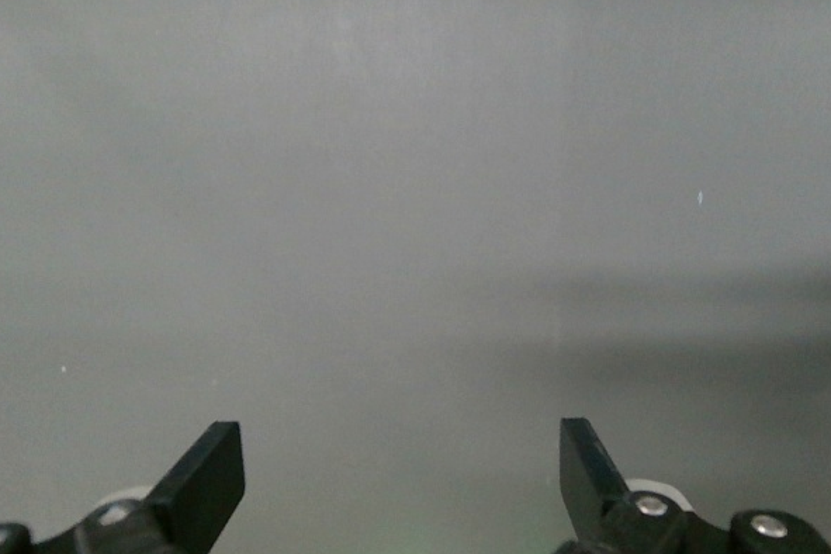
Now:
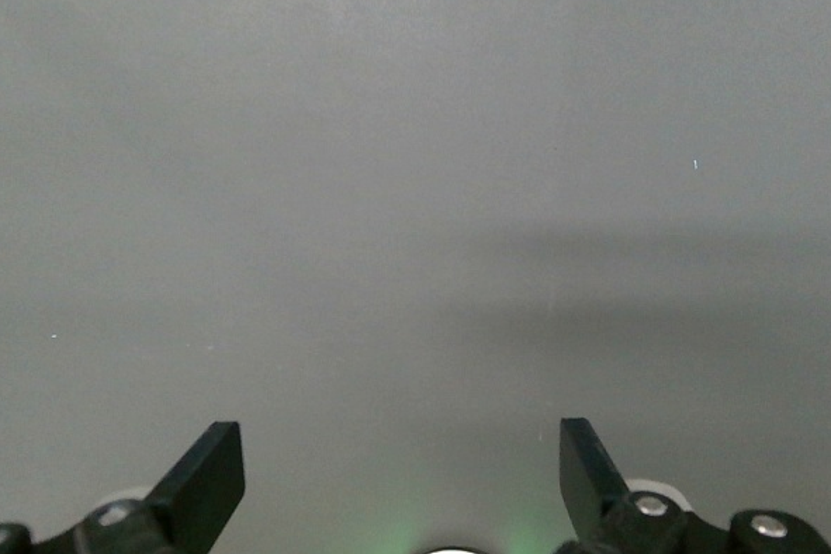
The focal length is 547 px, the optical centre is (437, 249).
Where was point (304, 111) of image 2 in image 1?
[309, 148]
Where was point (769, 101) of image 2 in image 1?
[774, 134]
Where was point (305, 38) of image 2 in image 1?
[311, 78]
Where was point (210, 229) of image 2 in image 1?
[217, 264]
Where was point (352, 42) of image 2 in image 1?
[356, 81]
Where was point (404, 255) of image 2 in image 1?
[407, 290]
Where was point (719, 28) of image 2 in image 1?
[719, 63]
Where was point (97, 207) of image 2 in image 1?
[109, 241]
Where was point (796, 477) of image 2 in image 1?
[824, 529]
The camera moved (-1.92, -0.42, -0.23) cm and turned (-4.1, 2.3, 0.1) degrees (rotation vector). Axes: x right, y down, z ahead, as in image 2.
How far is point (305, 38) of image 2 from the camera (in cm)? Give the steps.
Same point in image 1: (311, 78)
Lens distortion: small
Without the rotation = (311, 78) rotated by (4.1, -2.3, -0.1) degrees = (284, 32)
Disparity in x = 284 - 305 = -21 px
Pixels from centre = 284 - 437 = -153 px
Depth = (focal length * move right - pixels from centre * move ahead) / disparity = (547 * (-1.92) - (-153) * (-0.23)) / (-21) = (-1050.24 - 35.19) / (-21) = -1085.43 / (-21) = 51.7 cm
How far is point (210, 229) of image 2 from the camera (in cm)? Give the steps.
Same point in image 1: (217, 264)
Lens distortion: small
Without the rotation = (217, 264) rotated by (4.1, -2.3, -0.1) degrees = (191, 225)
Disparity in x = 191 - 210 = -19 px
Pixels from centre = 191 - 437 = -246 px
Depth = (focal length * move right - pixels from centre * move ahead) / disparity = (547 * (-1.92) - (-246) * (-0.23)) / (-19) = (-1050.24 - 56.58) / (-19) = -1106.82 / (-19) = 58.3 cm
